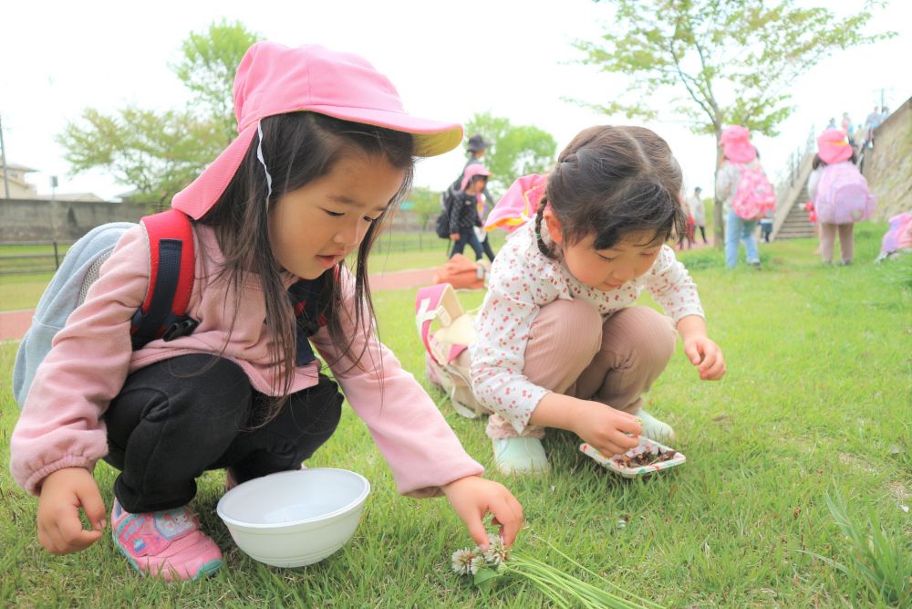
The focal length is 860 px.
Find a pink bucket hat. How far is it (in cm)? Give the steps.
Position in the image: (314, 94)
Endpoints: (174, 195), (459, 124)
Size in the image = √((459 − 174)² + (195 − 124)²) = 294 px
Real size ≈ 29.2 cm
Depth = focal length × real size / size in the image = 860 × 29.2 / 294 = 85.4 cm
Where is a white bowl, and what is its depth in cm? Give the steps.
Position in the image: (295, 515)
Endpoints: (227, 526), (366, 497)
Size in the image = √((366 − 227)² + (526 − 497)²) = 142 px
Real size ≈ 14.9 cm
Depth = focal length × real size / size in the image = 860 × 14.9 / 142 = 90.2 cm
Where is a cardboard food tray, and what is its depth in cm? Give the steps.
Position in the image: (634, 452)
Endpoints: (580, 450), (686, 459)
Size in the image = √((686 − 580)² + (459 − 450)²) = 106 px
Real size ≈ 13.3 cm
Depth = focal length × real size / size in the image = 860 × 13.3 / 106 = 107.9 cm
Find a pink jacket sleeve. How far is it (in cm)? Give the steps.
Position in the image: (81, 372)
Endpoints: (30, 491), (143, 230)
Size in the image = √((143 − 30)² + (491 − 230)²) = 284 px
Real size ≈ 27.1 cm
Depth = focal length × real size / size in the image = 860 × 27.1 / 284 = 82.1 cm
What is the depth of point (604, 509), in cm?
101.6
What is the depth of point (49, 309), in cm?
93.5
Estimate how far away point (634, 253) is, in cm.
104.6
